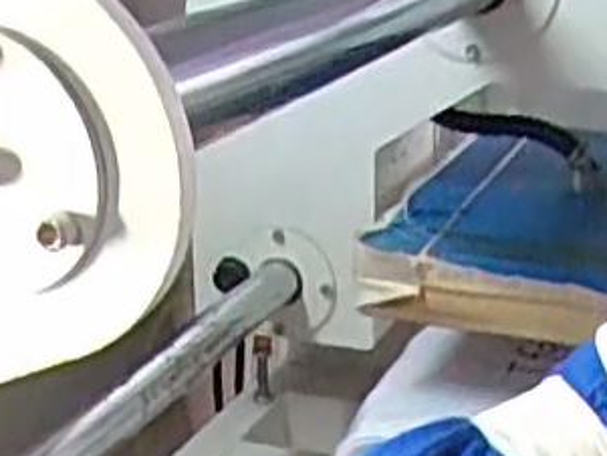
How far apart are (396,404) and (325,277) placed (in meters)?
0.150

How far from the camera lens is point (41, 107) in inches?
13.87

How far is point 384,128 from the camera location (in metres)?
0.909

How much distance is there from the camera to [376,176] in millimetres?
972

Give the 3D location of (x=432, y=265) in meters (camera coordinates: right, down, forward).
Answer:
(0.087, 0.025, 0.826)

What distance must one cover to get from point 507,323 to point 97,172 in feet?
1.674

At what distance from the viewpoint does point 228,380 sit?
1.154 meters

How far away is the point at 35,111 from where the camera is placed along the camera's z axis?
355 mm

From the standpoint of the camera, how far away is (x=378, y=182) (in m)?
0.982

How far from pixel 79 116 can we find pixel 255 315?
63.3 centimetres

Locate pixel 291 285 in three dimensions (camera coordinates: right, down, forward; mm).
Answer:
(-10, 47, 1006)

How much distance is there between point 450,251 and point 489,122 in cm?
20.1

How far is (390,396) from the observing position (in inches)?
36.15

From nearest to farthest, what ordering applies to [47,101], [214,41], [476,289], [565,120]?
1. [47,101]
2. [214,41]
3. [476,289]
4. [565,120]

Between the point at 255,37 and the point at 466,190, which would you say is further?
the point at 466,190

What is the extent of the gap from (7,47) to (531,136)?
73.4 cm

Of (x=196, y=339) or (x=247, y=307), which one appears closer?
(x=196, y=339)

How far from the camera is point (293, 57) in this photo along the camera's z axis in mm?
543

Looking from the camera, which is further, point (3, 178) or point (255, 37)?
point (255, 37)

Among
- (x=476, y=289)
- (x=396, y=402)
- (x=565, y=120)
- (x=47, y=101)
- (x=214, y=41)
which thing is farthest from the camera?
(x=565, y=120)

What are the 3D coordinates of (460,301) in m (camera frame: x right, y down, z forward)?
(0.107, 0.050, 0.829)

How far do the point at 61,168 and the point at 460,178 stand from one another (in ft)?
2.170

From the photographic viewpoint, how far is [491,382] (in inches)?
36.51
